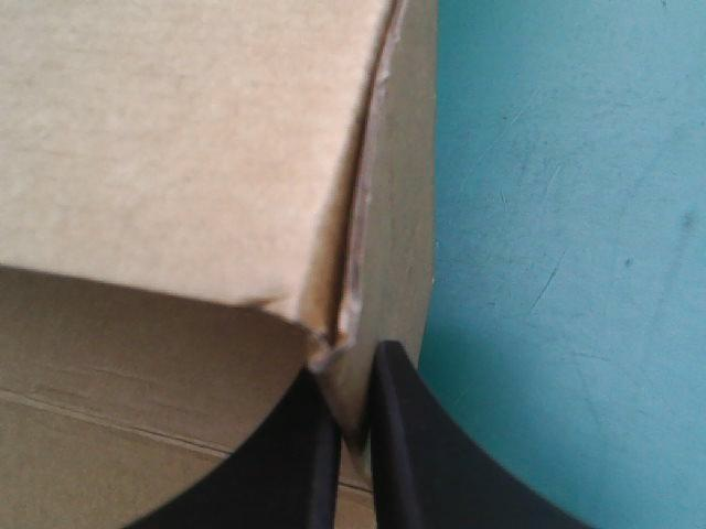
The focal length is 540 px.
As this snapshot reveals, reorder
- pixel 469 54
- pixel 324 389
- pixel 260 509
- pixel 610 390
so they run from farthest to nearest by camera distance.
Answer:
pixel 469 54 → pixel 610 390 → pixel 324 389 → pixel 260 509

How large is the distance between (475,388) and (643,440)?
3.13 inches

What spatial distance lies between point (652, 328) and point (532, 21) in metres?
0.204

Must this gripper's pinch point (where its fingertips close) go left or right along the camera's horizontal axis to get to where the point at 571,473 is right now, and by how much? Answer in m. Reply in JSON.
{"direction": "right", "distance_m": 0.104}

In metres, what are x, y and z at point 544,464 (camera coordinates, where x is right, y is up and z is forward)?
(0.094, -0.111, 0.269)

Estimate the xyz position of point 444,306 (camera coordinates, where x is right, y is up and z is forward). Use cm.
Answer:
(5.3, -3.9, 31.2)

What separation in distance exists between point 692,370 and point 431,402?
0.227m

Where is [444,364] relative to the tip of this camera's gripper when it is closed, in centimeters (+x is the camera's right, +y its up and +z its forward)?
(5.0, -3.7, 17.9)

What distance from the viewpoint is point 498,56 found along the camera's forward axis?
0.352 meters

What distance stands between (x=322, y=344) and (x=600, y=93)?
304 millimetres

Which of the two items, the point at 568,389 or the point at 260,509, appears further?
the point at 568,389

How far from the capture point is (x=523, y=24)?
1.161ft

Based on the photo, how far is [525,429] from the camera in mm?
277

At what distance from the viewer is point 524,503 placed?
2.56 inches

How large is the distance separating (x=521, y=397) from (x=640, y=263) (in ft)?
0.303

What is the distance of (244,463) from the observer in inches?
2.89

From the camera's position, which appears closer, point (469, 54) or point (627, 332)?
point (627, 332)

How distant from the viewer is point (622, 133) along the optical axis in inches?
12.17

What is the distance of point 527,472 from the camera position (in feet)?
0.888

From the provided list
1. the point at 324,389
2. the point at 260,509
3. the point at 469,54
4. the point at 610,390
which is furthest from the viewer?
the point at 469,54

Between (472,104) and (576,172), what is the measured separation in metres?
0.079

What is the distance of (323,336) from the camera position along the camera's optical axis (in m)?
0.075

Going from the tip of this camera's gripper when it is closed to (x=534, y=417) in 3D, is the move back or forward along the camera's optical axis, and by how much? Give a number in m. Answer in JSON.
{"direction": "forward", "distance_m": 0.155}

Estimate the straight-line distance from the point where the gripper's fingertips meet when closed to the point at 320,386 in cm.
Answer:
3.7

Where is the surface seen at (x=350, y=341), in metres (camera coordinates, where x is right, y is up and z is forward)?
(0.000, -0.016, 0.082)

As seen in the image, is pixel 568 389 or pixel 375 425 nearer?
pixel 375 425

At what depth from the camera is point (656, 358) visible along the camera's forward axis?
0.877ft
